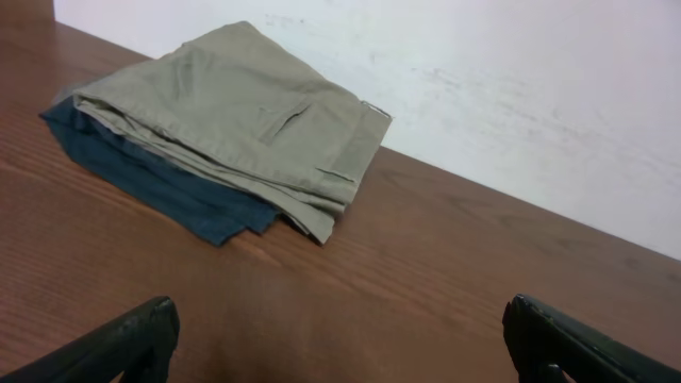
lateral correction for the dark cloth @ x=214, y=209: Left.
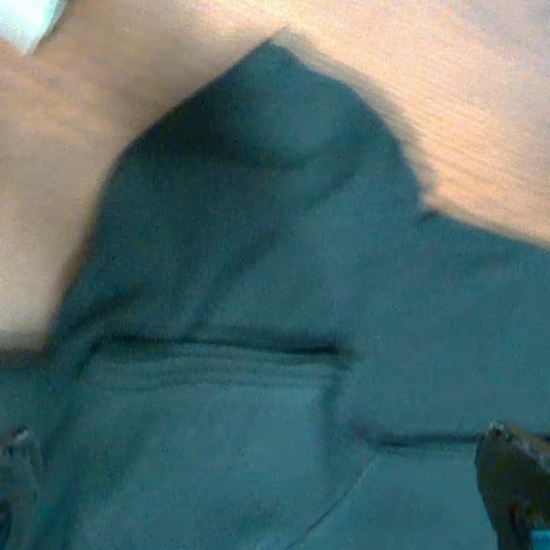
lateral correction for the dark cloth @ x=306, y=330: Right.
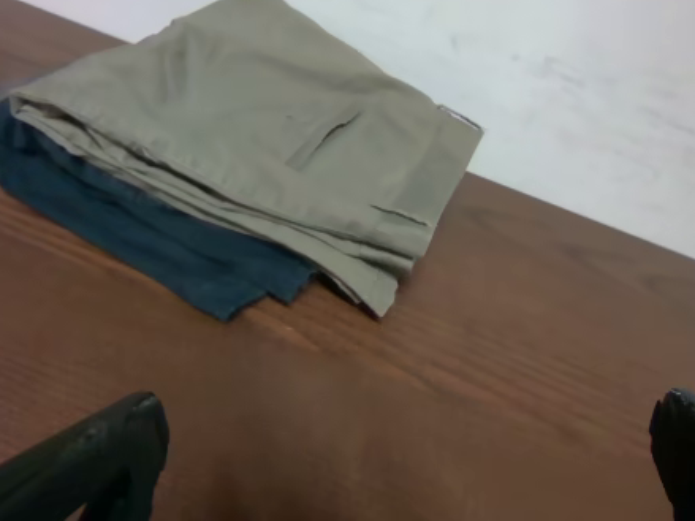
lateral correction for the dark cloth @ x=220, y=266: Left.
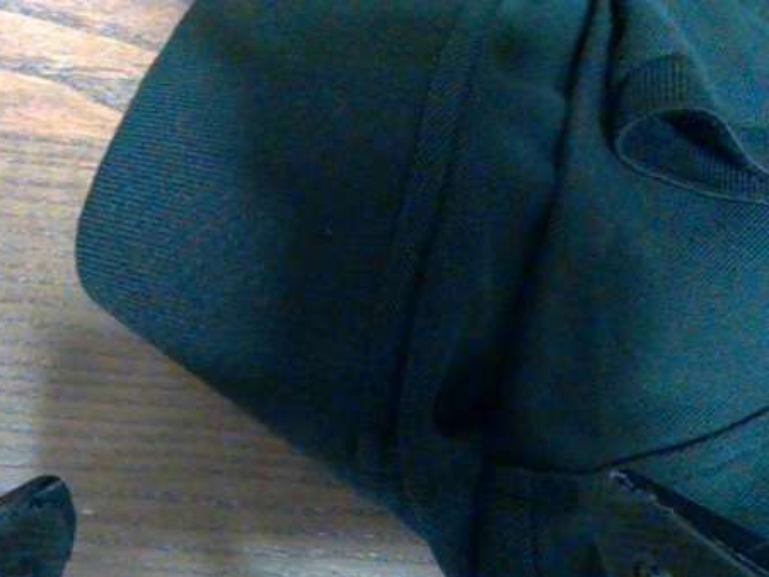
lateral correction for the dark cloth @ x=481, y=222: Right.
